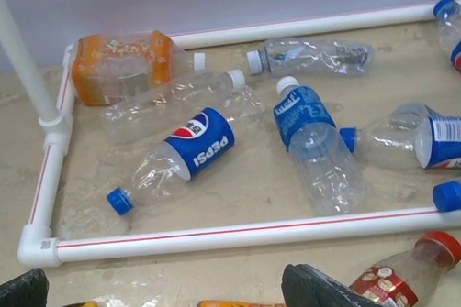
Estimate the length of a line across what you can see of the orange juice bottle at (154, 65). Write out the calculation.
Real span ~ 19.2 cm
Edge pixels: (72, 71), (204, 63)
Span in pixels = sqrt((204 - 72)**2 + (71 - 63)**2) = 132 px
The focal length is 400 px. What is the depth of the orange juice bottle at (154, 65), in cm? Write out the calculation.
Distance from the camera = focal length * real span / span in pixels = 400 * 19.2 / 132 = 58.2 cm
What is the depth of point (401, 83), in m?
0.569
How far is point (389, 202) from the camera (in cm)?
46.3
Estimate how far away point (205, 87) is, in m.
0.547
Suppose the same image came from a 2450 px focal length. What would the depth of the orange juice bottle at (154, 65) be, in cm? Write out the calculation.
Distance from the camera = focal length * real span / span in pixels = 2450 * 19.2 / 132 = 356.4 cm
